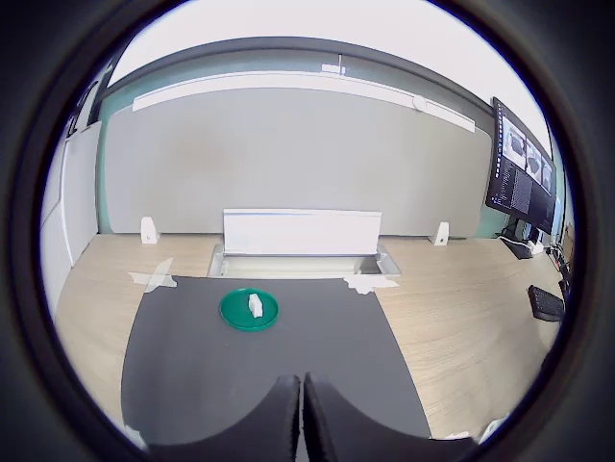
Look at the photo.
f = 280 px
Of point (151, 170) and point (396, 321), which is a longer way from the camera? point (151, 170)
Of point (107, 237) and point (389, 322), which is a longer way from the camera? point (107, 237)
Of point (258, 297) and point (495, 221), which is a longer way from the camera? point (495, 221)
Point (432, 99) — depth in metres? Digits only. 0.469
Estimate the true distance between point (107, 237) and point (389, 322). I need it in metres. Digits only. 0.680
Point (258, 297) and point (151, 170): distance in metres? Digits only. 0.335
